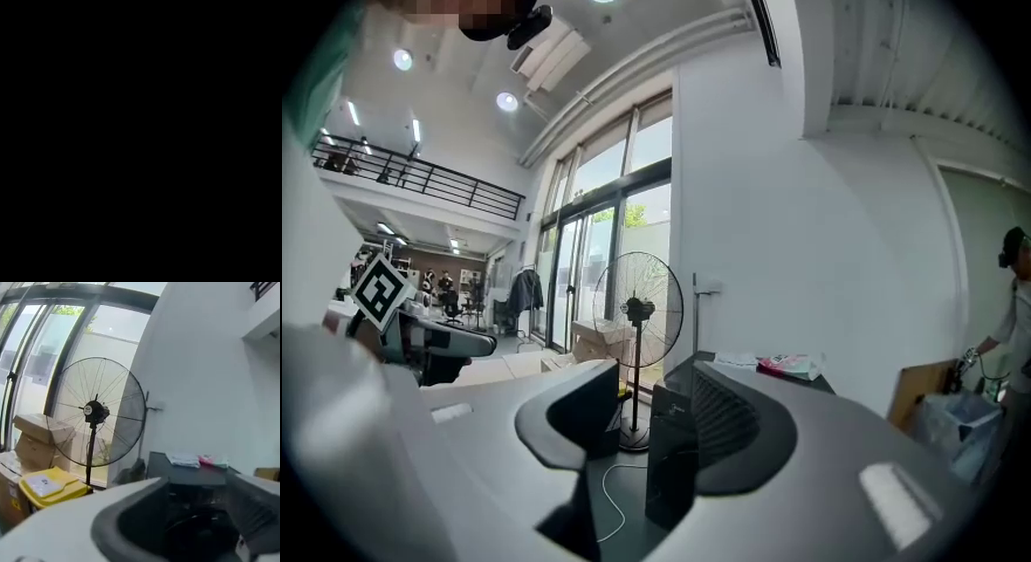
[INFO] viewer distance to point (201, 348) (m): 1.19
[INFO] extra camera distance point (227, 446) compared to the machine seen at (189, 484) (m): 0.69
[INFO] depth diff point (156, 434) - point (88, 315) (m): -0.26
